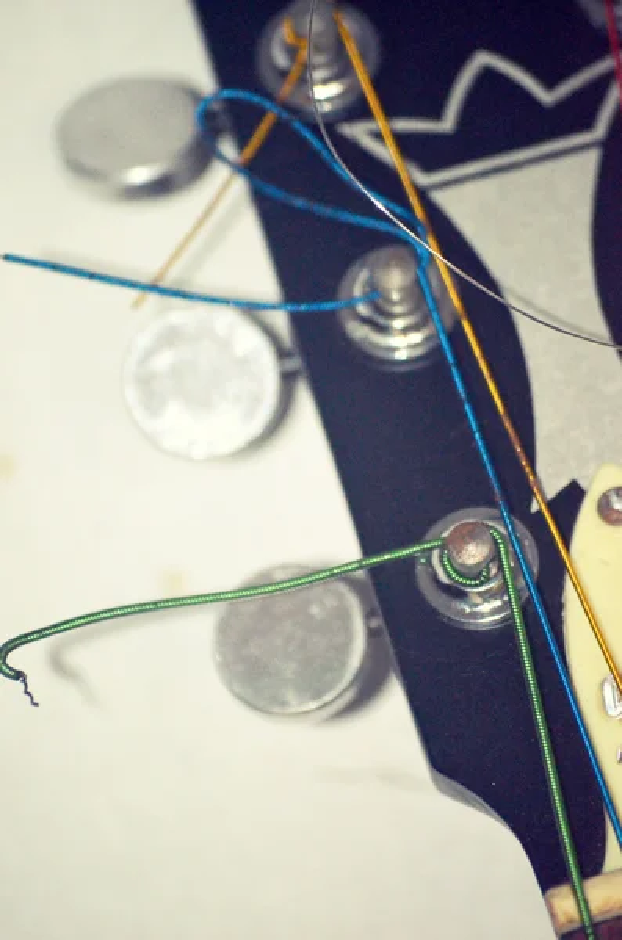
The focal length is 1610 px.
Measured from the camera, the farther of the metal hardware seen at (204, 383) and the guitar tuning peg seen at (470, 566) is the metal hardware.
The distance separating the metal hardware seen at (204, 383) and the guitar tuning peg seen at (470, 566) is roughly 5.8 centimeters.
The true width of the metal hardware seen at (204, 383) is 2.3 centimeters.
